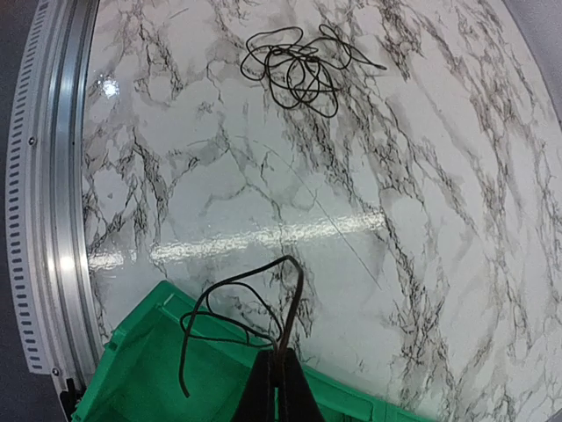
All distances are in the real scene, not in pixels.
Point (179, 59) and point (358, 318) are 33.8 cm apart.
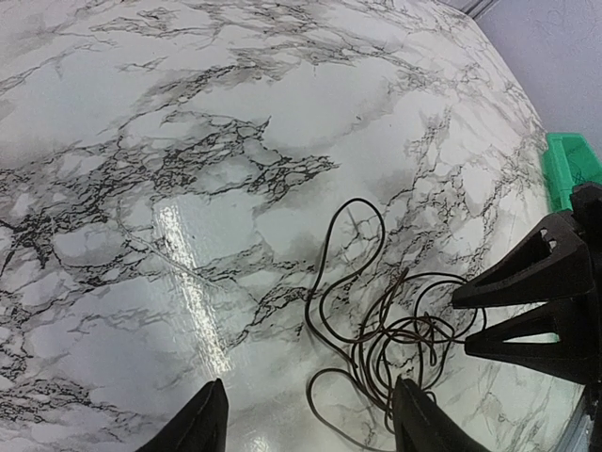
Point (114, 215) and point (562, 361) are 24.3 cm apart.
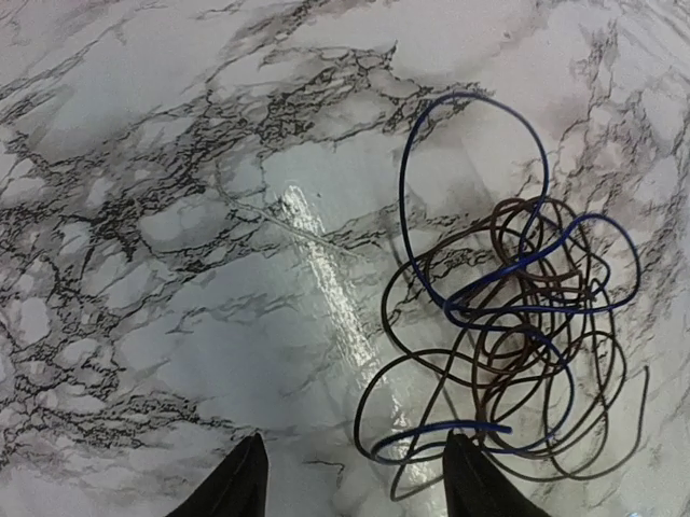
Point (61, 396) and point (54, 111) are 14.8 cm apart.
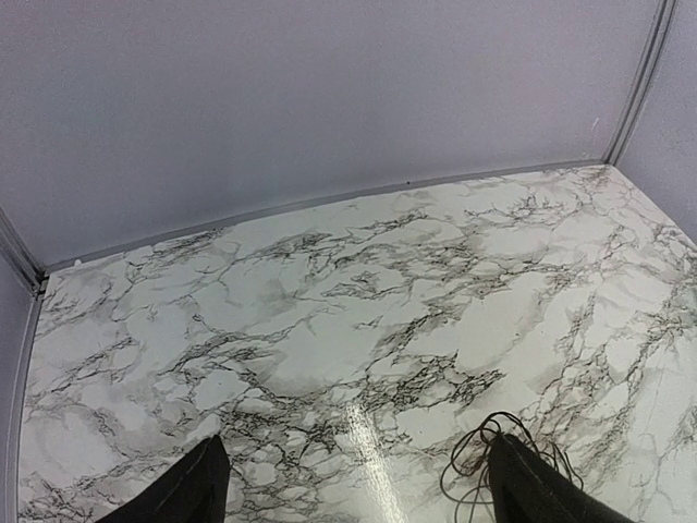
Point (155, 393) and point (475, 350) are 34.0 cm apart.
